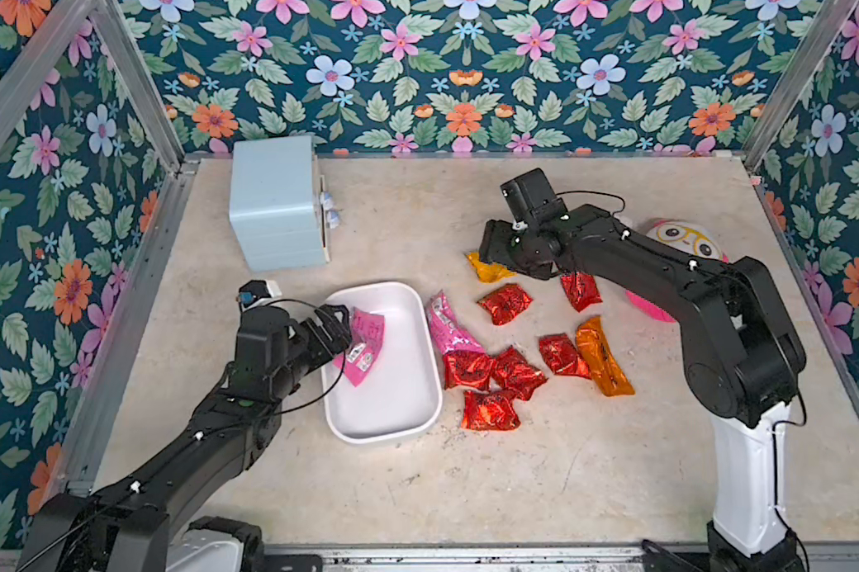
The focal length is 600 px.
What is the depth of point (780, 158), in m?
1.18
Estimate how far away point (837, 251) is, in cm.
102.0
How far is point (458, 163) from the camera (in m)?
1.22
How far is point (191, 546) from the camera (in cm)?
59.9
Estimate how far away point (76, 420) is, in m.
0.94
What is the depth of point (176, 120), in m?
1.20
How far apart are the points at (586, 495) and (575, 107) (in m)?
0.69
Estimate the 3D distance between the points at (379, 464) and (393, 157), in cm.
61.2
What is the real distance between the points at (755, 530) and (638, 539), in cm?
20.3
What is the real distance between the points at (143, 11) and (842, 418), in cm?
127.8
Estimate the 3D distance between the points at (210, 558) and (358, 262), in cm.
54.5
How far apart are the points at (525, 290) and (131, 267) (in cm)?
71.9
